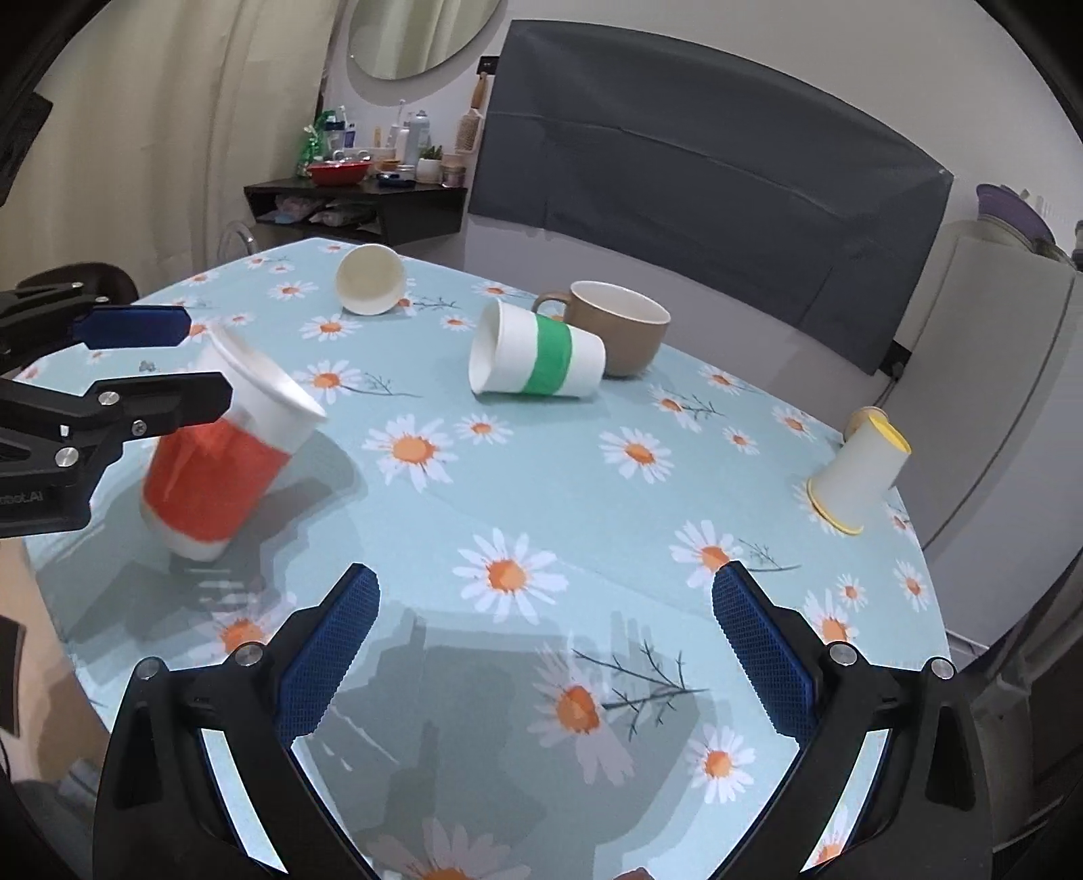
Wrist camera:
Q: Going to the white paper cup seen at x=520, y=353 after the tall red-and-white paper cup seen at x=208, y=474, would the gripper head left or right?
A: Right.
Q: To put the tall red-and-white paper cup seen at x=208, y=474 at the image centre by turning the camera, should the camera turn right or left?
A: Left.
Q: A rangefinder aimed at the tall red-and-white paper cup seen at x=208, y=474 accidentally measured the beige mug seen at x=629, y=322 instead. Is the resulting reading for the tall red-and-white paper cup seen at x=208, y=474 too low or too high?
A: Too high.
